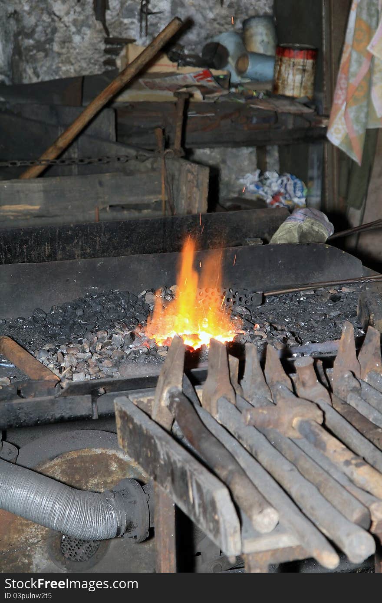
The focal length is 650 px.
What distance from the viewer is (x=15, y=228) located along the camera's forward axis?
396 cm

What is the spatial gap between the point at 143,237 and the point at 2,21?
13.0 feet

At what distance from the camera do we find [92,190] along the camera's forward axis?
5.00 meters

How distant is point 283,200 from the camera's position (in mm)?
7000

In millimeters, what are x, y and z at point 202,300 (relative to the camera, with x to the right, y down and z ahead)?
(61, -6, 3594)

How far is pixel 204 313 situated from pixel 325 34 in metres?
4.13

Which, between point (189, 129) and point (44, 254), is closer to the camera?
point (44, 254)

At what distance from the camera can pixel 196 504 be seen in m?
1.51

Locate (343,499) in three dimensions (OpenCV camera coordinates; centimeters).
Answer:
(33, 43, 140)

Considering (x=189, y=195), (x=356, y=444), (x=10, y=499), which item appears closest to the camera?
(x=356, y=444)

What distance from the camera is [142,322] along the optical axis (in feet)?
11.1

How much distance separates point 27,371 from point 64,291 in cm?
81

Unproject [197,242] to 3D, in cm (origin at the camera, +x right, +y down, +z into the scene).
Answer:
(4, -40, 443)

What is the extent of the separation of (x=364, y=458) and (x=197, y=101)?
5.88 m

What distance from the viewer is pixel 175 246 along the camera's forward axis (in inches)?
171

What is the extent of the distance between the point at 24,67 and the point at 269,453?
6419mm

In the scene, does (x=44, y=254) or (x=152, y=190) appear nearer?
(x=44, y=254)

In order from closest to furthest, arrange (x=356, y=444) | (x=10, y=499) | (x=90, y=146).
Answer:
(x=356, y=444) → (x=10, y=499) → (x=90, y=146)

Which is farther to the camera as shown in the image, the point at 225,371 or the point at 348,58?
the point at 348,58

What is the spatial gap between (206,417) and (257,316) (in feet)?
5.81

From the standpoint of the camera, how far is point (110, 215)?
509 centimetres

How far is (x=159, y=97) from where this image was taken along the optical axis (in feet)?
22.9

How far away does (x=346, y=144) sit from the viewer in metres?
6.24
